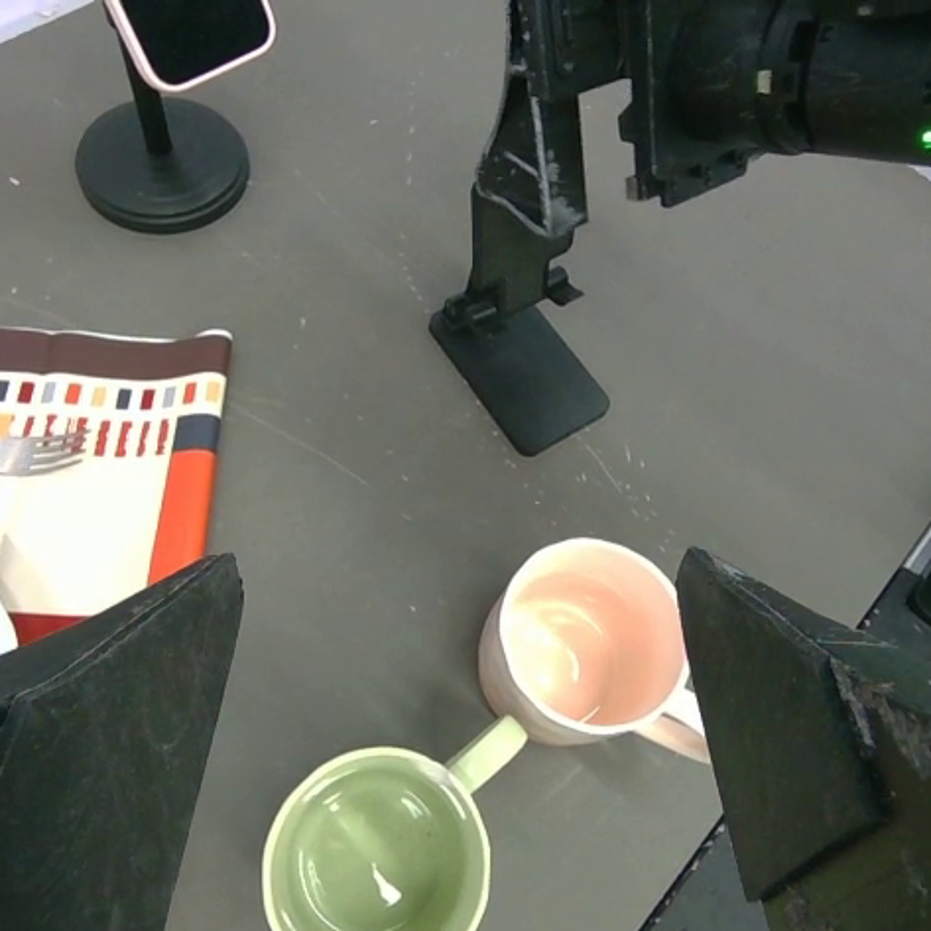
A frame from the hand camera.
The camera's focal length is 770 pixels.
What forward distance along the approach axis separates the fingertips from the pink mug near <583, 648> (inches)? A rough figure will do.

Roughly 5 inches ahead of the tips.

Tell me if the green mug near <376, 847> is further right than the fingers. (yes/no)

no

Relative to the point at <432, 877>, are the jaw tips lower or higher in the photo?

In the photo, the jaw tips appear higher than the point at <432, 877>.

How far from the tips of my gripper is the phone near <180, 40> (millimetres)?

About 346 millimetres.

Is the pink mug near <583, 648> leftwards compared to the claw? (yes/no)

no

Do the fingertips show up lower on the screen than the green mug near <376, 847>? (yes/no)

No.

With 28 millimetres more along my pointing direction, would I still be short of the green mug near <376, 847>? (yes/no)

no

